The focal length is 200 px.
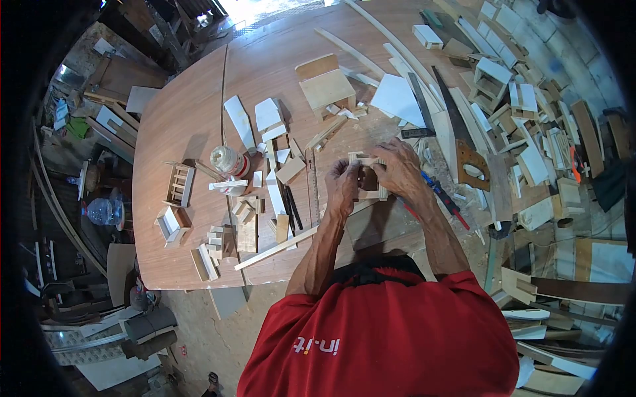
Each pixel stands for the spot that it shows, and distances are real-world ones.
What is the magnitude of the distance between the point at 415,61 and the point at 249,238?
0.87 metres

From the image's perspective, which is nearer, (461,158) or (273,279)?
(461,158)

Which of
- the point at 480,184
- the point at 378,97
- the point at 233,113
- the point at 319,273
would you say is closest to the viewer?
the point at 319,273

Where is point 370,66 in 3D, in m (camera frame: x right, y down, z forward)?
(0.150, -0.509, 0.606)

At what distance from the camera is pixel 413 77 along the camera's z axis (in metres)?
0.56

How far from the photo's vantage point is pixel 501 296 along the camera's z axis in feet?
3.59

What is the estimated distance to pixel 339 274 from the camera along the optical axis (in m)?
0.46

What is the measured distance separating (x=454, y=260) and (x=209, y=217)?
751 mm

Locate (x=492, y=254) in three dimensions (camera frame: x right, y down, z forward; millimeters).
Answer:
(1245, 371, 1150)

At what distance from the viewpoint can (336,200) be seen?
1.286 ft

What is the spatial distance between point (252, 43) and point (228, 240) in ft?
3.06

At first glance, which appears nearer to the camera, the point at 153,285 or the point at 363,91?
the point at 363,91

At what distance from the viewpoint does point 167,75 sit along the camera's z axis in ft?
5.29

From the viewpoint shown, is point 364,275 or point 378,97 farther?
point 378,97

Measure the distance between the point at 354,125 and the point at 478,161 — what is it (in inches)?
15.75

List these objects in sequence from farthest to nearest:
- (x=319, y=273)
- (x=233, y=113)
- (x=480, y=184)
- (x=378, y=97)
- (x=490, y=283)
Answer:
(x=490, y=283) → (x=233, y=113) → (x=378, y=97) → (x=480, y=184) → (x=319, y=273)

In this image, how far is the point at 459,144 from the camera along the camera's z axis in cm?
49.0

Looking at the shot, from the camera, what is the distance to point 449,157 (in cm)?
53.2

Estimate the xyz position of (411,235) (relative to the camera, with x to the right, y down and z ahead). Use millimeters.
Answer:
(231, 85, 536)

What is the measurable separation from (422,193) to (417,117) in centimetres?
35.0

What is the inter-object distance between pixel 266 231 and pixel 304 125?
360 mm

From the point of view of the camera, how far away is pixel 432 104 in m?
0.55

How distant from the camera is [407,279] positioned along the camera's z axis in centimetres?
39.2
